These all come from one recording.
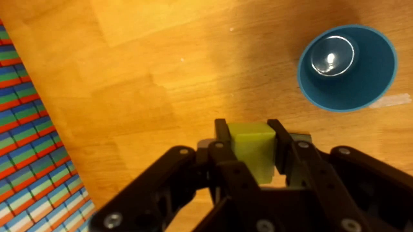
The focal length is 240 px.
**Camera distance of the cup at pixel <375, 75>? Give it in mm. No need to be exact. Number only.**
233

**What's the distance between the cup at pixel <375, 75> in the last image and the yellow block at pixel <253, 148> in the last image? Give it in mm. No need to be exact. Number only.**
174

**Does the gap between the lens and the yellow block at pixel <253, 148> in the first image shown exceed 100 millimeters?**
Yep.

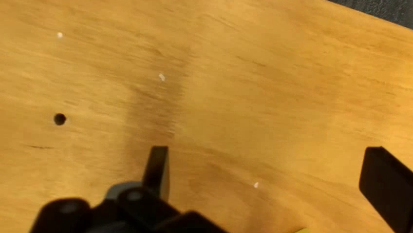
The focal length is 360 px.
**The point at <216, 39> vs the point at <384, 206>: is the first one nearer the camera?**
Nope.

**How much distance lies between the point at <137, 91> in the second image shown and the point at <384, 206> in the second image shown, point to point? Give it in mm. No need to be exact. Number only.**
227

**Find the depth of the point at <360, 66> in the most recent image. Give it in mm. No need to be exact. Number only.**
338

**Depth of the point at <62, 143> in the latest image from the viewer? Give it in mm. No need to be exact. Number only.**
310

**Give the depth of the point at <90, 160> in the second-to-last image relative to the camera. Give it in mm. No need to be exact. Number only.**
545

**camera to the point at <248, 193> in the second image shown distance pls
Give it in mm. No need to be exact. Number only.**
330

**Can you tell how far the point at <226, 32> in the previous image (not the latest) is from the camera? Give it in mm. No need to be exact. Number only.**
337

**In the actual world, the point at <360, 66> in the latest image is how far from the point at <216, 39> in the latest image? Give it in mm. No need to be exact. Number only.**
137

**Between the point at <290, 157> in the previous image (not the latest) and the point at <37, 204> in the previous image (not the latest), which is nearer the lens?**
point at <290, 157> in the previous image (not the latest)

